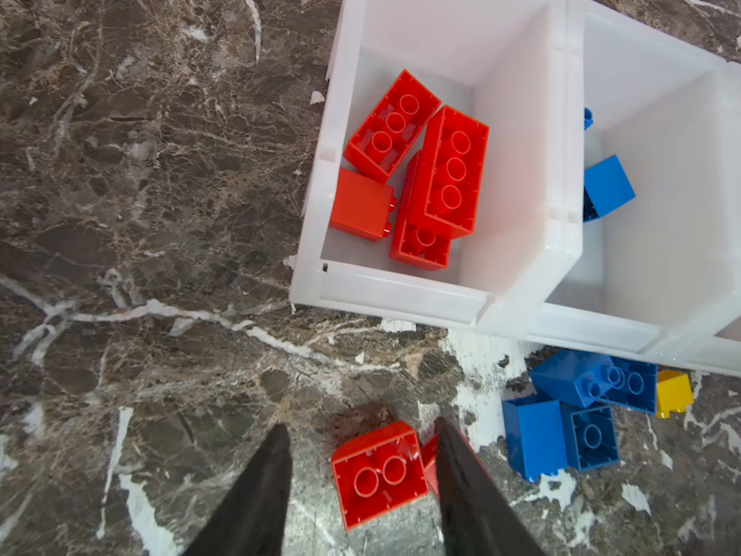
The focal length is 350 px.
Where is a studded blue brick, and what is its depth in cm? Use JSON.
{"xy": [534, 421], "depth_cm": 21.7}
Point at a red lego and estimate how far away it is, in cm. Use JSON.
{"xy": [380, 145], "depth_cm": 22.0}
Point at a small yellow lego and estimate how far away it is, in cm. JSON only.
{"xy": [675, 396], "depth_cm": 24.6}
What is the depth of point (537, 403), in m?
0.220
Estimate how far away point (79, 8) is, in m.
0.206
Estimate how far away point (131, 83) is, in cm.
20.6
